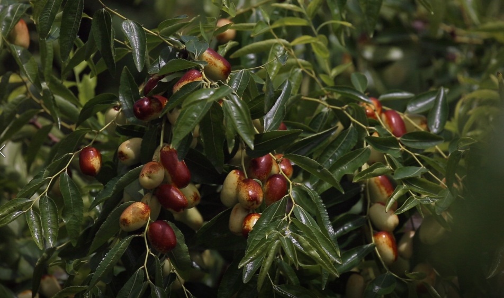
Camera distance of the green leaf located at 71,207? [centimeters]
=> About 78.7 centimeters
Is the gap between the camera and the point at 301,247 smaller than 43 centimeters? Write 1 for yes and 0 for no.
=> 0
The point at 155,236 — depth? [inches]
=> About 30.1 inches
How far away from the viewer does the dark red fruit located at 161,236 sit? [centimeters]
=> About 76.3 centimeters
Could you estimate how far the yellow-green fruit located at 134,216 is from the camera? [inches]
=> About 29.9 inches
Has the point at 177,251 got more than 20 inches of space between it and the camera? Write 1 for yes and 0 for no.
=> 1
